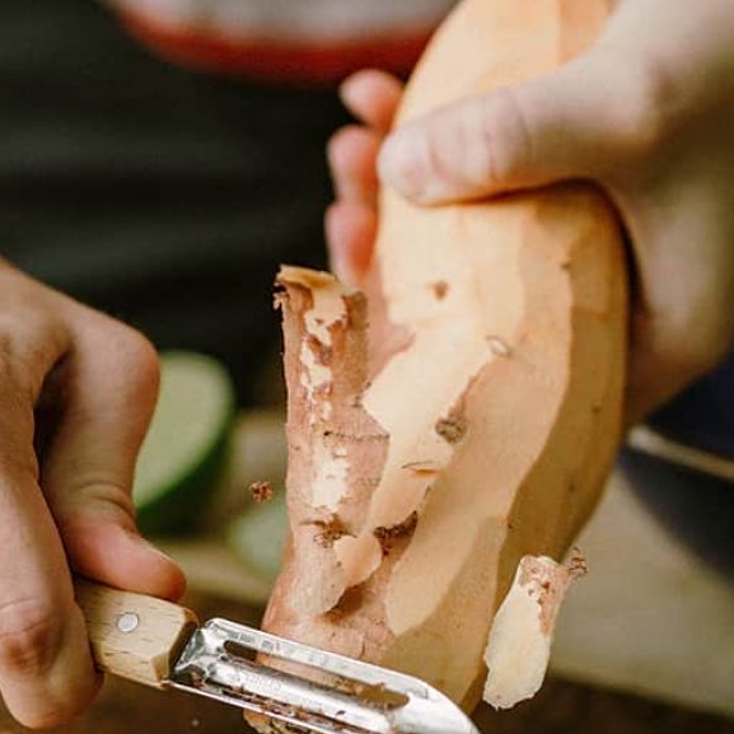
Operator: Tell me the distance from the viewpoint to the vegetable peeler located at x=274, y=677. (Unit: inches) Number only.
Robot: 20.9
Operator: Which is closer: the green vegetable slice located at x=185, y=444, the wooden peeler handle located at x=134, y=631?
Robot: wooden peeler handle
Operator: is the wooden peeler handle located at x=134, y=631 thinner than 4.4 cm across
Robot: Yes.
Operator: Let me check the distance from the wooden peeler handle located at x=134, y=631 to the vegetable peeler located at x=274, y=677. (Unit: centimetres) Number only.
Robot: 3.5
